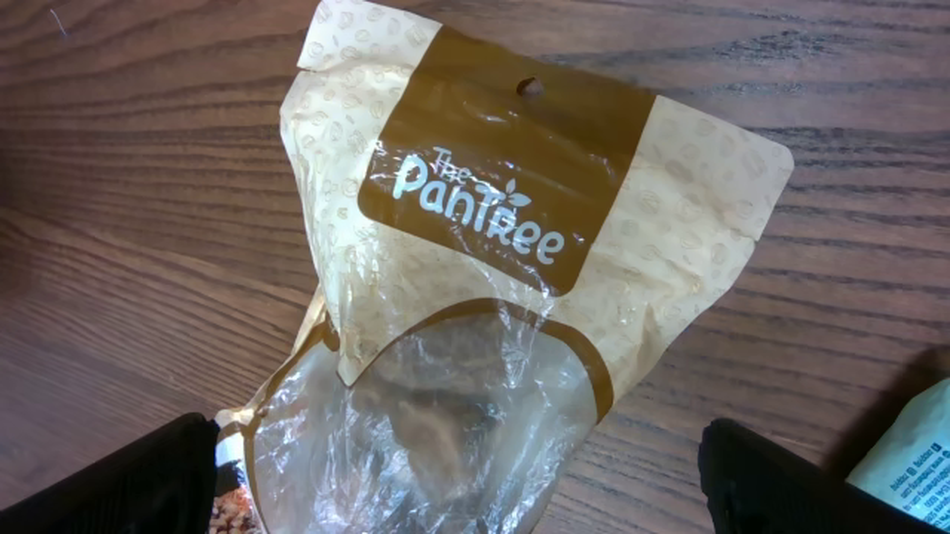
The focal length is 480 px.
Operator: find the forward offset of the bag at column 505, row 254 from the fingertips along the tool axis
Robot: 5.9 centimetres forward.
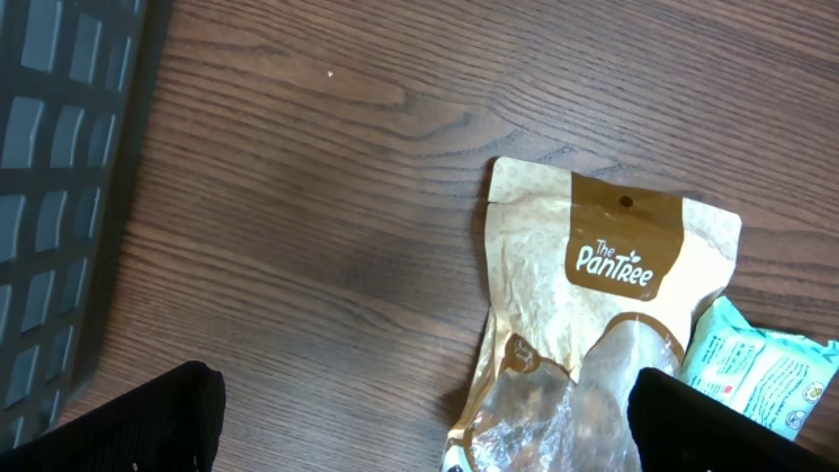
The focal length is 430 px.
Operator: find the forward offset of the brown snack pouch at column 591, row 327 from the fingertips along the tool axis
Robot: 11.1 centimetres forward.
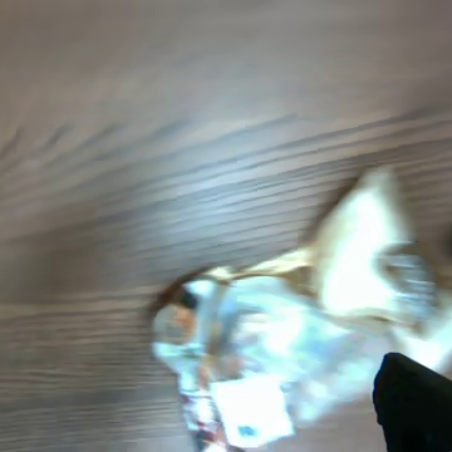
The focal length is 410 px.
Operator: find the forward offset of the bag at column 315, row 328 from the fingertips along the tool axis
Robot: 14.4 centimetres forward.
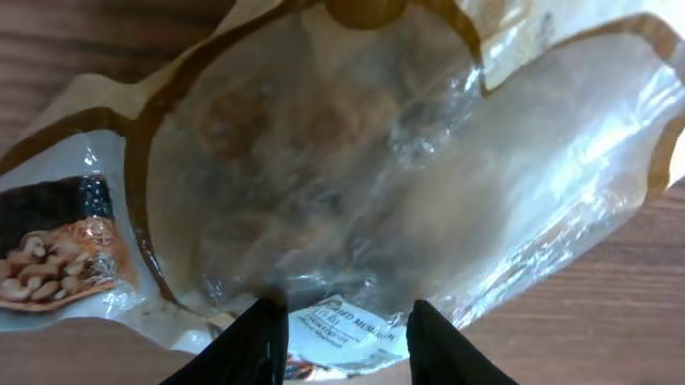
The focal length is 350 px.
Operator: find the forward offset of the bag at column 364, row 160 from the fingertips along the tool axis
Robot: 1.9 centimetres forward.
